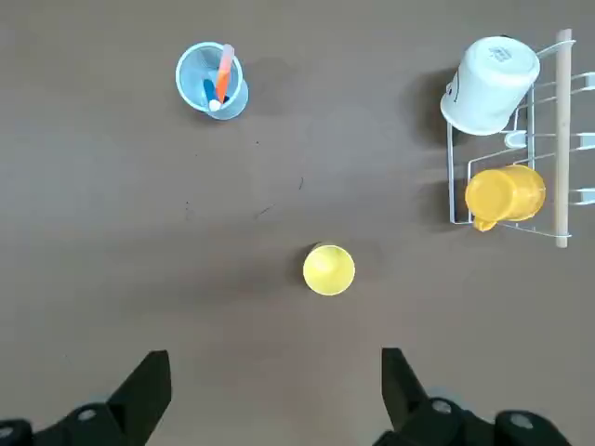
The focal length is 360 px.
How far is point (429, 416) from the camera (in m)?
0.09
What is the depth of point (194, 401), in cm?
66.1
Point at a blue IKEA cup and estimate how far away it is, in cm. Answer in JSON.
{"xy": [199, 60], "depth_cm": 50.6}
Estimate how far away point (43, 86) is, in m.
0.58
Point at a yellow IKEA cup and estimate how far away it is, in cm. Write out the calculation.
Location: (329, 267)
Edges: (303, 269), (354, 269)
Size in the image = 354 - 303 = 51 px
Physical size ~ 7.7 cm
Distance from the camera = focal length * physical size / size in the image = 360 * 7.7 / 51 = 54.4 cm
